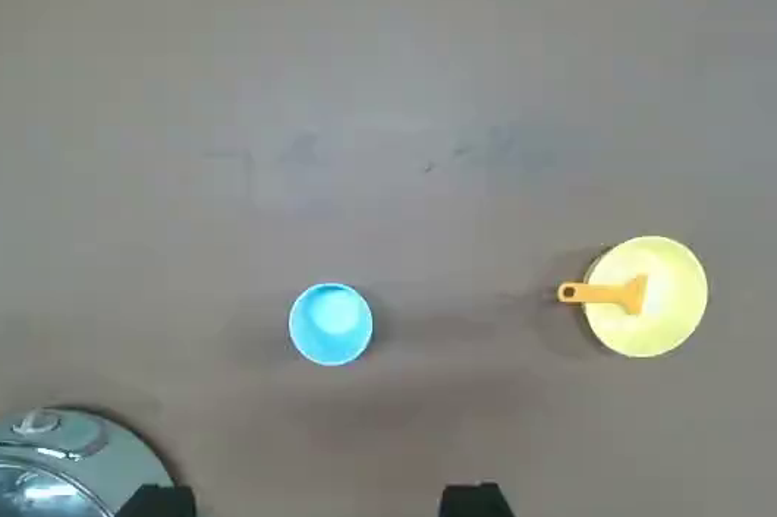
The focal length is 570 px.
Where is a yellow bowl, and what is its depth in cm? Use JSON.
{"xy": [675, 295], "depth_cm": 57.9}
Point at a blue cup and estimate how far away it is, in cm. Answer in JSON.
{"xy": [330, 317], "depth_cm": 59.6}
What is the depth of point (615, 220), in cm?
58.0
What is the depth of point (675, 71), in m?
0.553
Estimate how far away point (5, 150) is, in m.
0.575
